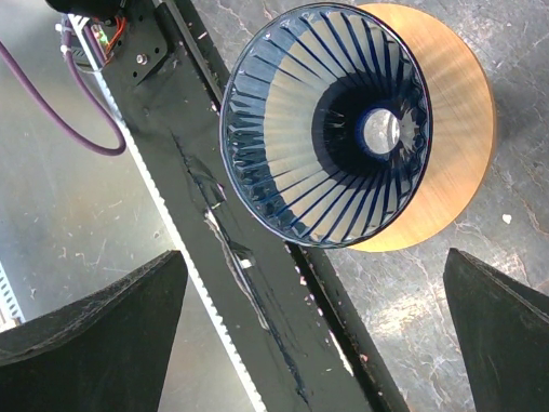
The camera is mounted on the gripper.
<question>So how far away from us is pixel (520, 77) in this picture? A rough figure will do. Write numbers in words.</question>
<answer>Twelve inches.</answer>
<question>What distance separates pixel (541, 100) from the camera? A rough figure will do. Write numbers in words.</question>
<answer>Twelve inches.</answer>
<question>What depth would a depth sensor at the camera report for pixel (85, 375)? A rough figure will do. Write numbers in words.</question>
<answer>Four inches.</answer>
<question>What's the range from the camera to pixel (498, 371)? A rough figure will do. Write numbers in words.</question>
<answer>Four inches.</answer>
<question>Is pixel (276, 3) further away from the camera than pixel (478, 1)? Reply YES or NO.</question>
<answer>YES.</answer>
